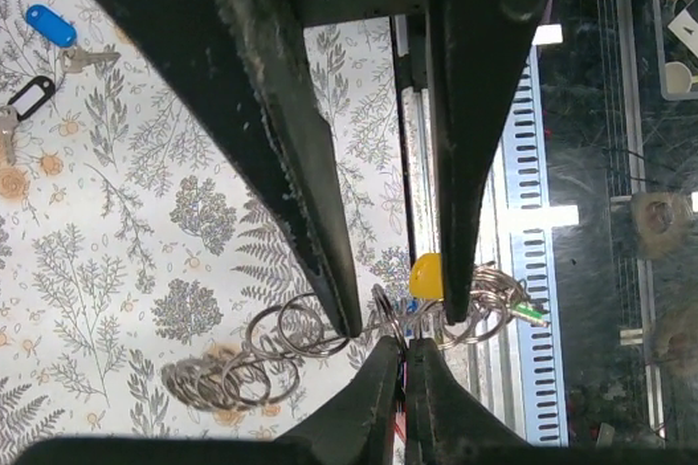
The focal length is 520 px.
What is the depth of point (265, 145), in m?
0.088
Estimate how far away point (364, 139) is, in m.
0.473
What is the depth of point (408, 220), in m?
0.482
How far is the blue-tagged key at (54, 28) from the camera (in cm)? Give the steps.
Physical size ≈ 4.9 cm
Edges: (28, 10), (75, 43)
Size in pixels = √((75 − 28)² + (43 − 10)²) = 57 px
Depth = focal length × physical size ÷ size in pixels = 520 × 4.9 ÷ 57 = 44.7 cm
